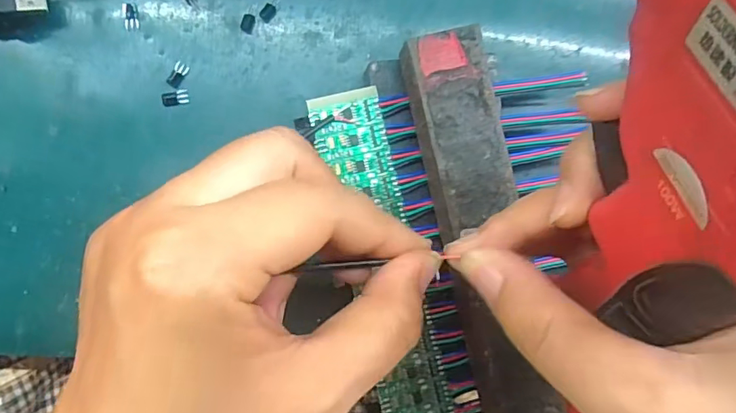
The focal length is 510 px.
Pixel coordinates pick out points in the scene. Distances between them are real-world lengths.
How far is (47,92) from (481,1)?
21.3cm

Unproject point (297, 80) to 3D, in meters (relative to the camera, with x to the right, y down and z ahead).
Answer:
(-0.034, -0.061, 0.244)

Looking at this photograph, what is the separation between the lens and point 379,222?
0.488 feet

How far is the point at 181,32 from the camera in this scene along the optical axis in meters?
0.235

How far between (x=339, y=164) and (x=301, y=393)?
120mm

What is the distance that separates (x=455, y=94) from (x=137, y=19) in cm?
15.2

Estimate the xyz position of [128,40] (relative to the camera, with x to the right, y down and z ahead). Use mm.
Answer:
(-113, -79, 231)

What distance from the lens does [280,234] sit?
0.125 meters

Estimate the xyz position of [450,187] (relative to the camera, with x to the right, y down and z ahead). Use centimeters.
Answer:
(3.4, -0.8, 21.8)

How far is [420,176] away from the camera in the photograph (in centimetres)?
23.6

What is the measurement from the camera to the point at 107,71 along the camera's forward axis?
230 mm

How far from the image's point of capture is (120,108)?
23.2 centimetres

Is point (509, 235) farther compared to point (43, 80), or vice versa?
point (43, 80)

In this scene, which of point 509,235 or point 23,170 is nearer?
point 509,235

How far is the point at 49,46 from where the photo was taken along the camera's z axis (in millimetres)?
227

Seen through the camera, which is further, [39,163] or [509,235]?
[39,163]

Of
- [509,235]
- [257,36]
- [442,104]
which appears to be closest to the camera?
[509,235]

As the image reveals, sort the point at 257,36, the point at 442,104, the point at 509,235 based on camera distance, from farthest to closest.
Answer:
the point at 257,36 → the point at 442,104 → the point at 509,235

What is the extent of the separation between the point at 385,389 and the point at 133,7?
0.212 metres

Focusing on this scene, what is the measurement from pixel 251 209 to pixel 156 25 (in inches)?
6.20

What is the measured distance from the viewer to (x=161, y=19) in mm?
233

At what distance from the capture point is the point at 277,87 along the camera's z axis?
24.3 centimetres

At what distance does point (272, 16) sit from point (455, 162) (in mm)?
112
